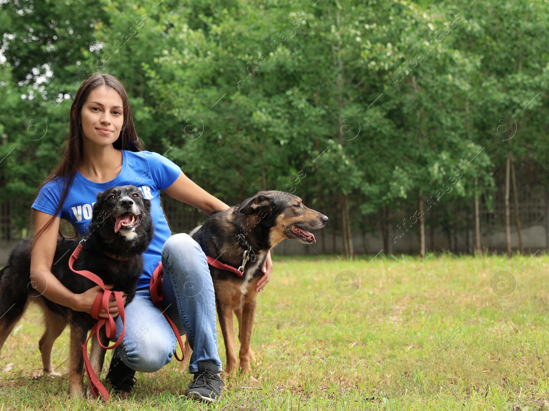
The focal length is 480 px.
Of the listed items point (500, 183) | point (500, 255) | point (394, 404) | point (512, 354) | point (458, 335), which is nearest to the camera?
point (394, 404)

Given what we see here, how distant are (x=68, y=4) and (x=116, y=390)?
49.3 ft

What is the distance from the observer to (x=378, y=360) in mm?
3584

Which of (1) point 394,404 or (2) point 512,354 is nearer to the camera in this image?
(1) point 394,404

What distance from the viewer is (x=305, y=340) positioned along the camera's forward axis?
4253 millimetres

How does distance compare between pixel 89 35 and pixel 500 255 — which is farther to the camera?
pixel 89 35

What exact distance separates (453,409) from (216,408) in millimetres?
1201

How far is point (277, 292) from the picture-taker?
268 inches

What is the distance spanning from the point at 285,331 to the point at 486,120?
896cm

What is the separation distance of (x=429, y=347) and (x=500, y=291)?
2373 millimetres

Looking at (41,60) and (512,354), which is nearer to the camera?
(512,354)

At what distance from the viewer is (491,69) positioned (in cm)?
1151

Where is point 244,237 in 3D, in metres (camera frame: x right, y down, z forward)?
(-0.20, 0.22, 3.28)

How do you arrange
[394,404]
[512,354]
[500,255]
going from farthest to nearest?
[500,255]
[512,354]
[394,404]

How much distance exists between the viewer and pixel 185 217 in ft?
49.3

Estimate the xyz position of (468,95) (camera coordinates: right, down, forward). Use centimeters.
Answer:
(418, -238, 1046)

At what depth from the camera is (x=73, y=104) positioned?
2.88 metres

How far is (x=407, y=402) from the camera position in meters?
2.58

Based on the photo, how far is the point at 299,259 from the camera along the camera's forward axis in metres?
13.5

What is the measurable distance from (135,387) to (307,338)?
1719 mm

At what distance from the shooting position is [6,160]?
14.2 meters

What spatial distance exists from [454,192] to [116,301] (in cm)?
1000

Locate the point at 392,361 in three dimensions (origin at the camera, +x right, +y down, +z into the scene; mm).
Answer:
(841, 1114, 3469)
